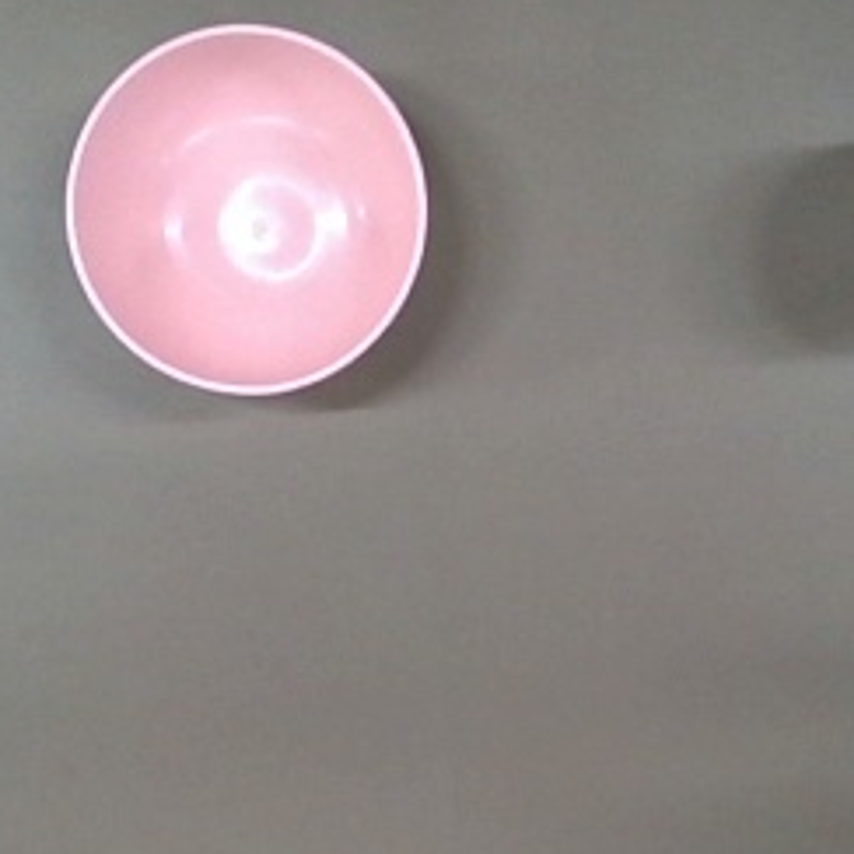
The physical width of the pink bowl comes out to 13.6 centimetres.
